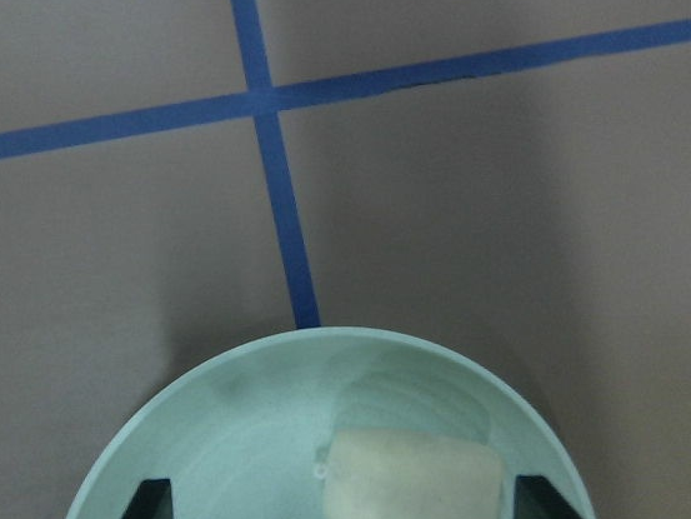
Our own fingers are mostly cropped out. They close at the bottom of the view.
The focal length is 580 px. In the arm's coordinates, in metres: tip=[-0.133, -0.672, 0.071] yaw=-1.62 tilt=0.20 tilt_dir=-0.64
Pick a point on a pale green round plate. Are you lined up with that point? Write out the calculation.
Pale green round plate: at (239, 430)
Where the gripper would land: (309, 442)
Error right in the picture ≈ -0.027 m
Error up in the picture ≈ 0.006 m
Picture right, in the arm's axes = (cos(yaw), sin(yaw)) = (cos(-1.62), sin(-1.62)) = (-0.049, -0.999)
Picture up, in the arm's axes = (-sin(yaw), cos(yaw)) = (0.999, -0.049)
Move = error right × picture right + error up × picture up = -0.027 × (-0.049, -0.999) + 0.006 × (0.999, -0.049) = (0.007, 0.027) m
New position = tip + move = (-0.133, -0.672) + (0.007, 0.027) = (-0.126, -0.645) m
Distance to move = √(0.007² + 0.027²) = 0.028 m
Lined up (within 0.02 m)? 0.028 ≥ 0.02, so no
